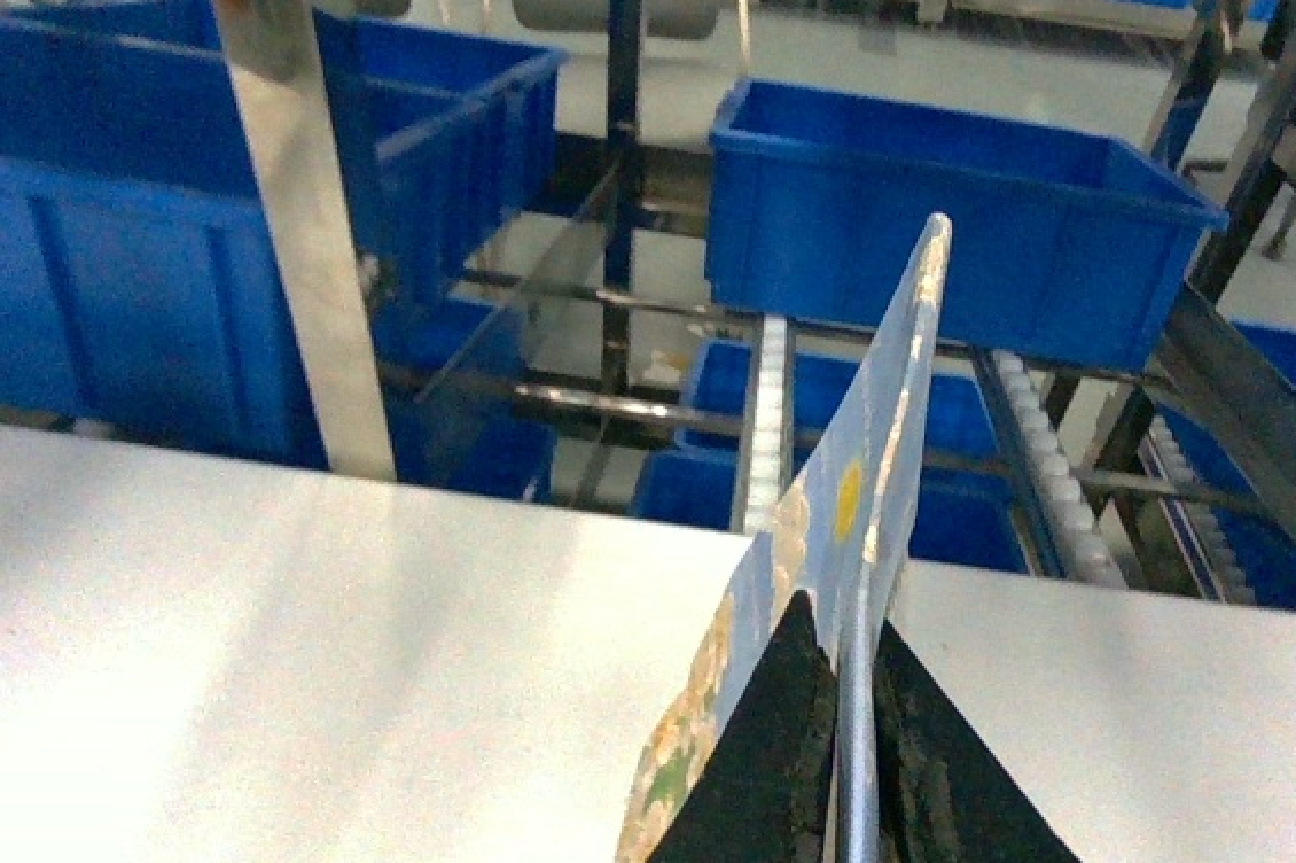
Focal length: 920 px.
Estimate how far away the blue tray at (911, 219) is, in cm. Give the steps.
True size ≈ 44.0 cm
Edge pixels: (714, 187), (1185, 264)
Size in the image = √((1185 − 714)² + (264 − 187)²) = 477 px
Depth = focal length × true size ÷ size in the image = 920 × 44.0 ÷ 477 = 84.9 cm
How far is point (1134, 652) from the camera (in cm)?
47.4
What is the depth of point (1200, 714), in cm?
45.1
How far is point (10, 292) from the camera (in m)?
0.532
